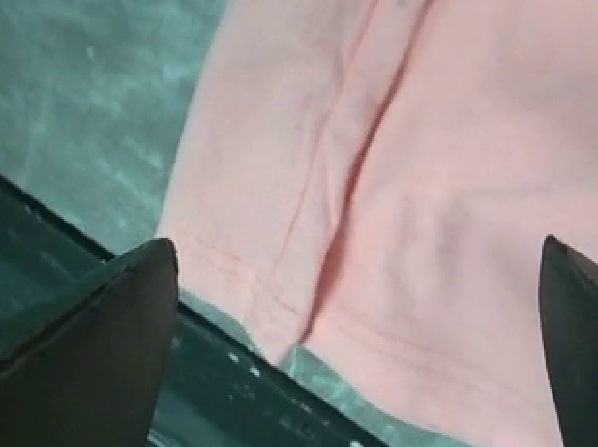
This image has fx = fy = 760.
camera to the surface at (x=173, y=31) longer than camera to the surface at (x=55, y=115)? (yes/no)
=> No.
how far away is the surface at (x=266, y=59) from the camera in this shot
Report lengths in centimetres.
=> 27.6 cm.
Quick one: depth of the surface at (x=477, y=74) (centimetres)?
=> 23.9 cm.
